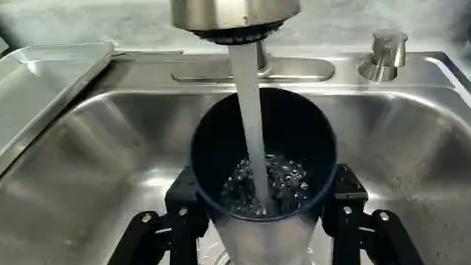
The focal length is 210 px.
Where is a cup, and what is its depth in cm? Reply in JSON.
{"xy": [266, 248], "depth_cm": 11.1}
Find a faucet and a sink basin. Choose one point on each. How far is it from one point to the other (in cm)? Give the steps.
Faucet: at (379, 66), depth ≈ 30.6 cm
Sink basin: at (426, 149), depth ≈ 28.7 cm
Gap across the image ≈ 12.9 cm
Depth gap = 30.6 - 28.7 = 1.9 cm
Total distance = sqrt(gap across the image^2 + depth gap^2) = sqrt(12.9^2 + 1.9^2) = 13.0 cm
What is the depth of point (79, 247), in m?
0.320
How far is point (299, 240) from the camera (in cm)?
11.8
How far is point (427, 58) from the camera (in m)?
0.339
